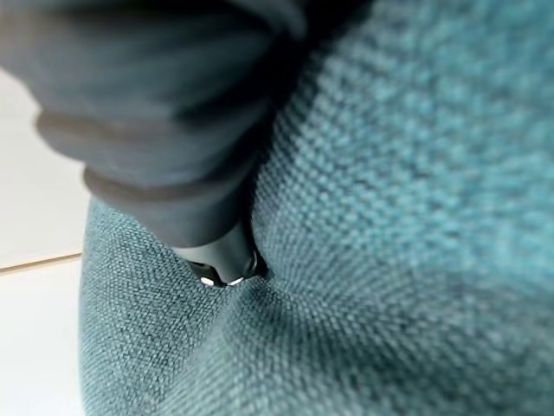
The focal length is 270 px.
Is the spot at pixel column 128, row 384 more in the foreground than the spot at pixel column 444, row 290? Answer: no
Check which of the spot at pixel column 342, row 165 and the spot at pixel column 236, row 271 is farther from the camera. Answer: the spot at pixel column 236, row 271
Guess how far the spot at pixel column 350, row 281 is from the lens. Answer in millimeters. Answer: 68 mm
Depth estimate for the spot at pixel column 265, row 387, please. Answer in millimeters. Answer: 73 mm
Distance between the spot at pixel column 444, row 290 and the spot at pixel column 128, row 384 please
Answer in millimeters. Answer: 107 mm
